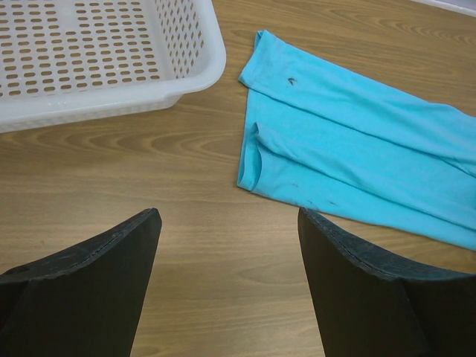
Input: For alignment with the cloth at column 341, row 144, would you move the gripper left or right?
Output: right
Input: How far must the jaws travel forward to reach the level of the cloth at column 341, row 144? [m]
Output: 0.204 meters
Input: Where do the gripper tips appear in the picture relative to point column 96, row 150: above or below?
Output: below
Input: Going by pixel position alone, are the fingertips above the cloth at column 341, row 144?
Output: no
